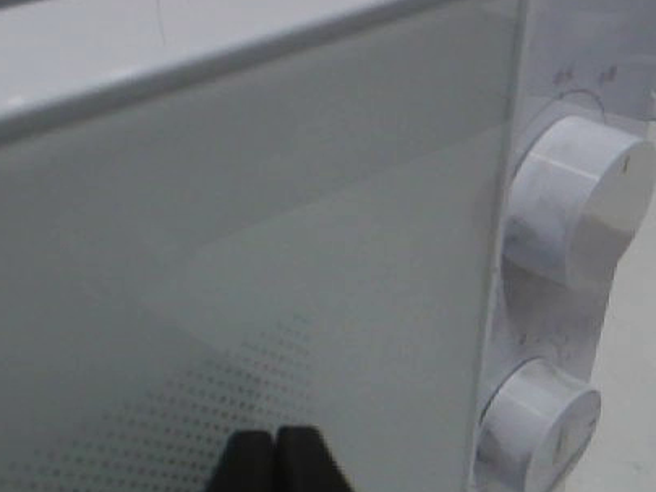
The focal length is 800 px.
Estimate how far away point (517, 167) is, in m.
0.188
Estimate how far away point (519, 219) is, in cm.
18.8
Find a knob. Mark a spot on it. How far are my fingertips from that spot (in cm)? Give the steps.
Where the fingertips would meet: at (263, 480), depth ≈ 12.1 cm
Knob: at (585, 177), depth ≈ 18.0 cm
Forward = object depth − fingertip depth = 18.0 − 12.1 = 5.9 cm
Right of the fingertips ≈ 7.2 cm
Down from the fingertips ≈ -5.3 cm
Total distance = √(forward² + right² + down²) = √(5.9² + 7.2² + (-5.3)²) = 10.7 cm
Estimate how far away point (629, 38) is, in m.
0.201
